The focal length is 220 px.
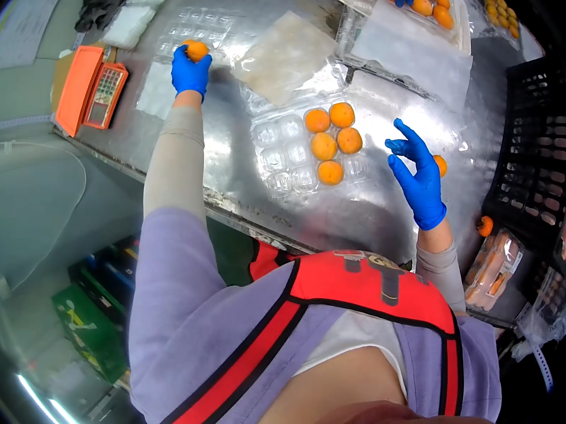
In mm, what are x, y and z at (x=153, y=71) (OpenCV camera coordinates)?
(-355, -395, 431)

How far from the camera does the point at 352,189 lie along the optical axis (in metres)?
0.453

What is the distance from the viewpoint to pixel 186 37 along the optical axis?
378mm

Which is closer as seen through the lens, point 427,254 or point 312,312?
point 312,312

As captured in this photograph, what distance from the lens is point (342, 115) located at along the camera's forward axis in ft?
1.228

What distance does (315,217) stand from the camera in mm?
479

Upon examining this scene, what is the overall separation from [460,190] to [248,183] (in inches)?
20.33

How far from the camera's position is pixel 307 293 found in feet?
0.727

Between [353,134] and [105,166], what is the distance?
45.15 inches

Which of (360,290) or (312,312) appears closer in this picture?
(312,312)

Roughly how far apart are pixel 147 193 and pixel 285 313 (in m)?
0.242

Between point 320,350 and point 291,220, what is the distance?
1.100 feet

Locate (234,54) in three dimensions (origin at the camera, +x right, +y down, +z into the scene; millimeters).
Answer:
(-104, -358, 391)

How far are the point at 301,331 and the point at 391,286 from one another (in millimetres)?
123

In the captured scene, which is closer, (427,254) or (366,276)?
(366,276)

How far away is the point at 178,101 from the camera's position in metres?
0.319

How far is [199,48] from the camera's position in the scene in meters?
0.334

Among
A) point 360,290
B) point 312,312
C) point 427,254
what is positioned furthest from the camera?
point 427,254

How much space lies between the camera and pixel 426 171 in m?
0.265

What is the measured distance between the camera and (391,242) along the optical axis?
463mm

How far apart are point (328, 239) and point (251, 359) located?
362 mm

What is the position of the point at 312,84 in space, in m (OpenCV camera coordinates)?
(0.064, -0.261, 0.392)

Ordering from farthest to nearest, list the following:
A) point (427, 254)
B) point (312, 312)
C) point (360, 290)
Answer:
point (427, 254), point (360, 290), point (312, 312)
